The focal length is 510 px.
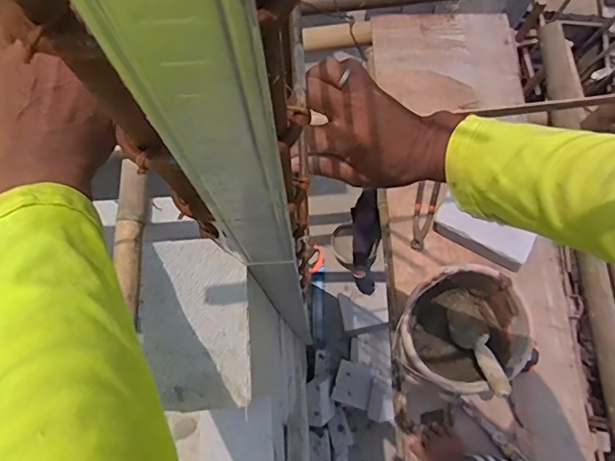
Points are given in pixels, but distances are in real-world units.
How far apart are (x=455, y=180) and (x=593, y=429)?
97.9cm

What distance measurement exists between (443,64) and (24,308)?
1279 millimetres

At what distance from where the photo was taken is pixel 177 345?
0.365 metres

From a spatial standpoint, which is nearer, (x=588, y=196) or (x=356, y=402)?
(x=588, y=196)

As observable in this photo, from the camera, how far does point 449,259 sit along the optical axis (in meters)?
1.200

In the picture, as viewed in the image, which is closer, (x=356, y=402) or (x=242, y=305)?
(x=242, y=305)

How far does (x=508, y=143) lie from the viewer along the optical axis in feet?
1.238

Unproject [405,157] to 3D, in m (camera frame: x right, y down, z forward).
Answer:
(0.080, -0.060, 0.408)

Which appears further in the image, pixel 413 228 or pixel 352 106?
pixel 413 228

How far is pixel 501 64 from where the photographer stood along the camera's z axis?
1.282m

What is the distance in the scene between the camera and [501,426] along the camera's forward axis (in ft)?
3.685

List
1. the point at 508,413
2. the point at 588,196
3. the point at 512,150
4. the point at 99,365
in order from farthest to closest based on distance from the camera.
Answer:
1. the point at 508,413
2. the point at 512,150
3. the point at 588,196
4. the point at 99,365

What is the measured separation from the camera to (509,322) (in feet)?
3.525

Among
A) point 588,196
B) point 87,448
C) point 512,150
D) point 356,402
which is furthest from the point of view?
point 356,402

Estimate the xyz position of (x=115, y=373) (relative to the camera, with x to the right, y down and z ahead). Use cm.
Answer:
(-7.9, 5.8, 22.1)

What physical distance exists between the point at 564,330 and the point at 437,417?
1.114ft

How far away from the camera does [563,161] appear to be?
35.1 cm

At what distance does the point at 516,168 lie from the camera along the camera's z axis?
0.373 metres

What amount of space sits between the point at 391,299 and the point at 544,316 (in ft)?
1.121

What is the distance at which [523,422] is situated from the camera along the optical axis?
1.128m

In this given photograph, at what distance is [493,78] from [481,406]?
789mm

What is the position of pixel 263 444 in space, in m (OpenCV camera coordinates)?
(-0.043, 0.213, 0.541)

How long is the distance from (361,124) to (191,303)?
0.184 metres
